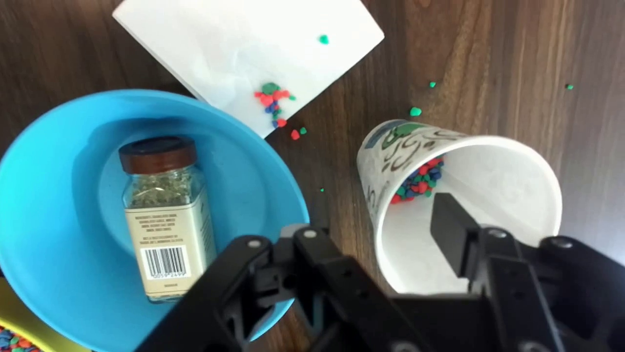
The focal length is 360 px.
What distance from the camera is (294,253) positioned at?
0.121 meters

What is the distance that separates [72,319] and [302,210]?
16.2 centimetres

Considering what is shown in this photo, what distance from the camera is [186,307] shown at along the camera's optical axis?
88 mm

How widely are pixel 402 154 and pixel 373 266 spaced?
0.157 metres

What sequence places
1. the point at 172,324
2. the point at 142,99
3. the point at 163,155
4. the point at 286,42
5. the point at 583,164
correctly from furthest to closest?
the point at 583,164, the point at 286,42, the point at 163,155, the point at 142,99, the point at 172,324

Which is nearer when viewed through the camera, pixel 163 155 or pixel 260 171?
pixel 163 155

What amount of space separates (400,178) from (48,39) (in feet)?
0.759

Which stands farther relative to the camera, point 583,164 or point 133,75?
point 583,164

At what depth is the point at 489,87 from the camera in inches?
10.33

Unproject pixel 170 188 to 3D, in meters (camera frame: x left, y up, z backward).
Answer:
(0.089, -0.007, -0.220)

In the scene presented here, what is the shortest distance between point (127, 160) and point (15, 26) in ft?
0.364

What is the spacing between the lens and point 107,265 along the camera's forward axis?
257 millimetres

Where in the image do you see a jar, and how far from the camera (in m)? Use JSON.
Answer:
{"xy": [166, 234], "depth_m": 0.224}

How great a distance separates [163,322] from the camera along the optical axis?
8.4 cm

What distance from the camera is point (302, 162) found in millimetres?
268

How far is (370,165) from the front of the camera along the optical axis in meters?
0.213

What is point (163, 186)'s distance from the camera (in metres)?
0.219

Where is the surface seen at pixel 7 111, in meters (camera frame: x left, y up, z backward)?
(0.203, 0.044, -0.237)
